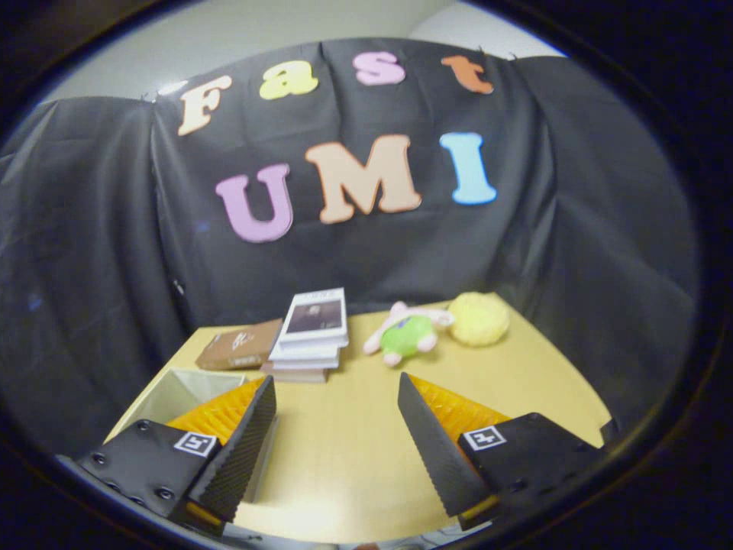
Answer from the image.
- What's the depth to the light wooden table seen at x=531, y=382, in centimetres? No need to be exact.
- about 43 cm
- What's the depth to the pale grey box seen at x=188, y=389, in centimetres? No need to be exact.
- about 38 cm
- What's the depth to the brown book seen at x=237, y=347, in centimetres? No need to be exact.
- about 61 cm
